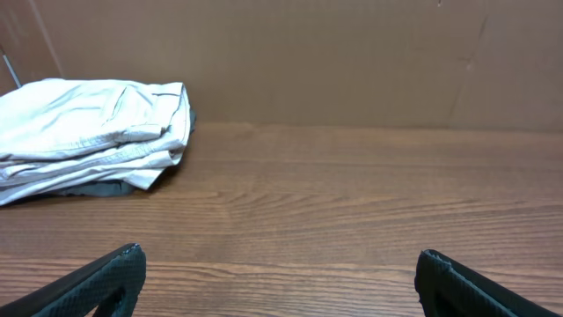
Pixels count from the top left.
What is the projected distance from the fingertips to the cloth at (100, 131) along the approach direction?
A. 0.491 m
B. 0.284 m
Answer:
B
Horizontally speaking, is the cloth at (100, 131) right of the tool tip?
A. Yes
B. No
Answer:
B
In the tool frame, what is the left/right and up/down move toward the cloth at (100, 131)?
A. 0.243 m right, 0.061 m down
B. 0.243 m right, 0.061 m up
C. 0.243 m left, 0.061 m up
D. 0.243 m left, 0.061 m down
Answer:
D
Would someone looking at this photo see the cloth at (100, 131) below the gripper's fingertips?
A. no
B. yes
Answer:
A
